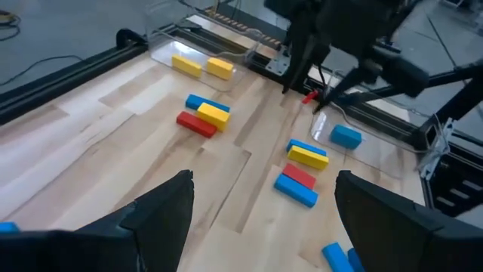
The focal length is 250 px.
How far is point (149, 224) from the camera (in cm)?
6.5
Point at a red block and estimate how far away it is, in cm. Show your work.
Position in the image: (186, 119)
Edge pixels: (178, 115), (214, 133)
Span in the image = √((214 − 178)² + (133 − 115)²) = 40 px
Actual span ≈ 7.8 cm
Distance from the camera = focal length × actual span / span in the image = 250 × 7.8 / 40 = 48.8 cm
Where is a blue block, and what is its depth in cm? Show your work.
Position in the image: (285, 184)
Edge pixels: (277, 179), (316, 201)
Span in the image = √((316 − 277)² + (201 − 179)²) = 45 px
Actual span ≈ 7.5 cm
Distance from the camera = focal length × actual span / span in the image = 250 × 7.5 / 45 = 41.7 cm
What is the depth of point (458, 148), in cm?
65.0
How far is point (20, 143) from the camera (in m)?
0.36
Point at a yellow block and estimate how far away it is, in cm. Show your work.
Position in the image: (300, 155)
Edge pixels: (289, 151), (326, 164)
Span in the image = √((326 − 289)² + (164 − 151)²) = 39 px
Actual span ≈ 7.7 cm
Distance from the camera = focal length × actual span / span in the image = 250 × 7.7 / 39 = 49.4 cm
